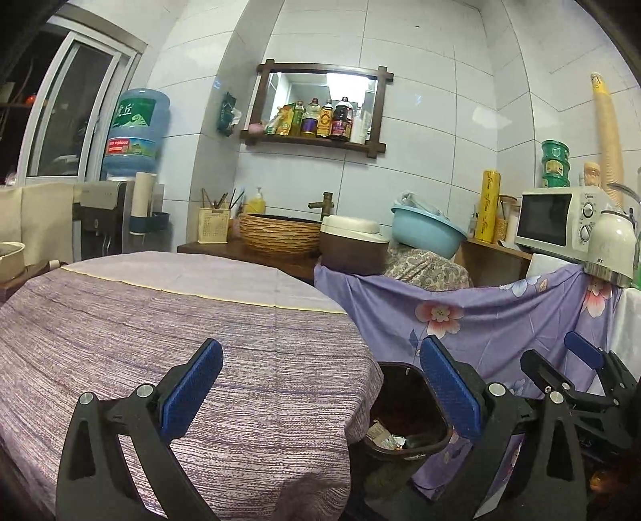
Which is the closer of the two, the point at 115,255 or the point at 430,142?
the point at 115,255

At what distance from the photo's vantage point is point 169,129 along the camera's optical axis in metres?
0.837

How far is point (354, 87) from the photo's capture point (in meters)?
1.099

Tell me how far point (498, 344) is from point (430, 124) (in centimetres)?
115.7

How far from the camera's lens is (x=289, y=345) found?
361 mm

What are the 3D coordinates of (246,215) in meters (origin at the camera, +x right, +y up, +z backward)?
(-0.307, 0.222, -0.969)

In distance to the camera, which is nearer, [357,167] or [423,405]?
[423,405]

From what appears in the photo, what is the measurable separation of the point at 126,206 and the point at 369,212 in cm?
113.0

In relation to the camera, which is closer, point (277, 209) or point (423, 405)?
point (423, 405)

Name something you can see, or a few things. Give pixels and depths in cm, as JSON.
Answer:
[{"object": "dark trash bin", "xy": [413, 405], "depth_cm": 55.2}, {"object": "counter", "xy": [168, 321], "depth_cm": 34.5}, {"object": "floral sheet", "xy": [501, 321], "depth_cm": 54.4}]

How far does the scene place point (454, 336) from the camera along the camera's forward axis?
0.652 meters

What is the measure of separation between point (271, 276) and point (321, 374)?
408 millimetres

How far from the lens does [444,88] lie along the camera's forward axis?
1.017 metres

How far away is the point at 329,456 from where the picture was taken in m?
0.186

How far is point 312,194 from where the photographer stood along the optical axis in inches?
49.19

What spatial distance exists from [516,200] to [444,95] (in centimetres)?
73.0

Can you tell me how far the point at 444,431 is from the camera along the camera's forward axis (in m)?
0.388

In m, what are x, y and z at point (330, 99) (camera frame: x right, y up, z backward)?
(0.052, 0.940, -1.130)
